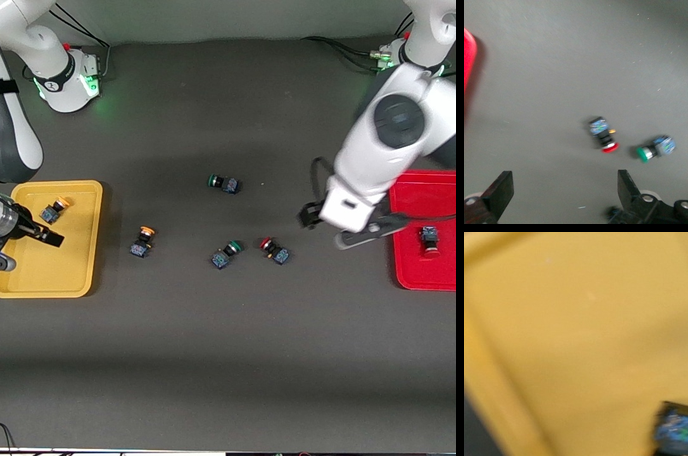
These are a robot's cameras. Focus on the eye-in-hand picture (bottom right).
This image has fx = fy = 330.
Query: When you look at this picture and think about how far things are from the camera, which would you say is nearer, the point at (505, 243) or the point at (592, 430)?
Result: the point at (505, 243)
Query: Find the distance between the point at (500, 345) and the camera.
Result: approx. 290 millimeters
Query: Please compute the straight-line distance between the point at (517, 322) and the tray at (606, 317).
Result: approx. 77 millimeters
